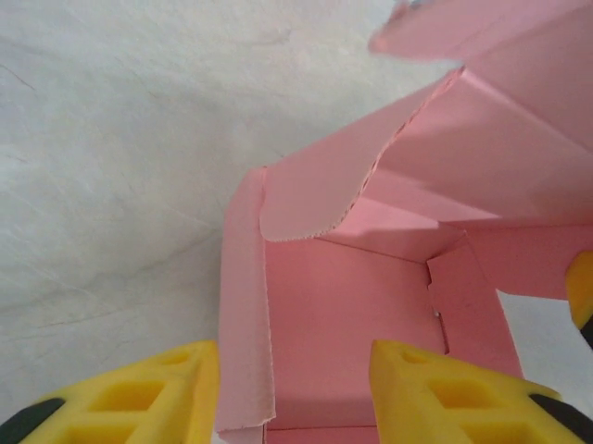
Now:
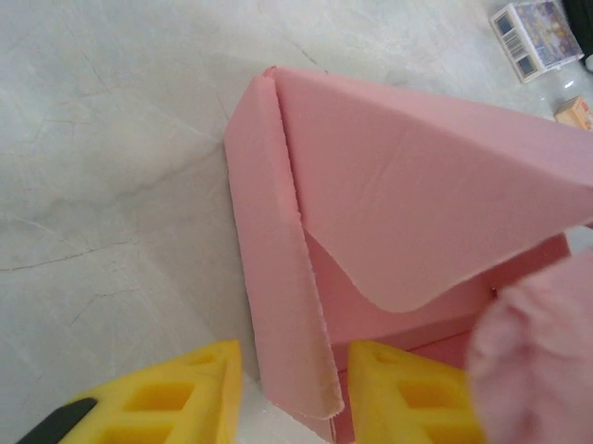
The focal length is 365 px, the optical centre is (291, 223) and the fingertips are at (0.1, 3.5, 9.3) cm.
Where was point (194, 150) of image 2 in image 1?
[196, 235]
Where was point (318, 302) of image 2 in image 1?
[268, 327]
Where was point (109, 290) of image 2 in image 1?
[131, 338]
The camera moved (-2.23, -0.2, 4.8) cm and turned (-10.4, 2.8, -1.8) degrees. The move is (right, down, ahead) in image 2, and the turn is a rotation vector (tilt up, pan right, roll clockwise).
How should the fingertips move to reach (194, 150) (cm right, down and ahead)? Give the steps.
Same point in image 1: (196, 235)
Lens distortion: small
Corrected for the turn = (196, 235) rotated by (10.4, -2.8, 1.8) degrees = (176, 165)
Parallax in x = 176 − 194 = -18 px
Pixels from centre = 176 − 291 = -115 px
Depth = (focal length × move right − pixels from centre × move ahead) / parallax = (365 × (-2.23) − (-115) × 4.8) / (-18) = (-813.95 − (-552)) / (-18) = -261.95 / (-18) = 14.6 cm
Right of the camera = (x − centre x) × depth / focal length = (194 − 291) × 14.6 / 365 = -3.9 cm
Down from the camera = (y − centre y) × depth / focal length = (150 − 223) × 14.6 / 365 = -2.9 cm
From the fingertips = (right, down, depth) − fingertips = (-3.9, -2.9, 14.6) − (0.1, 3.5, 9.3) = (-4.0, -6.4, 5.3) cm
Is that point where the fingertips would close? no
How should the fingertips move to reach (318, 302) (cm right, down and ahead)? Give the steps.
Same point in image 1: (268, 327)
Lens distortion: small
Corrected for the turn = (268, 327) rotated by (10.4, -2.8, 1.8) degrees = (249, 257)
Parallax in x = 249 − 318 = -69 px
Pixels from centre = 249 − 291 = -42 px
Depth = (focal length × move right − pixels from centre × move ahead) / parallax = (365 × (-2.23) − (-42) × 4.8) / (-69) = (-813.95 − (-201.6)) / (-69) = -612.35 / (-69) = 8.9 cm
Right of the camera = (x − centre x) × depth / focal length = (318 − 291) × 8.9 / 365 = 0.7 cm
Down from the camera = (y − centre y) × depth / focal length = (302 − 223) × 8.9 / 365 = 1.9 cm
From the fingertips = (right, down, depth) − fingertips = (0.7, 1.9, 8.9) − (0.1, 3.5, 9.3) = (0.6, -1.6, -0.4) cm
Is that point where the fingertips would close? maybe
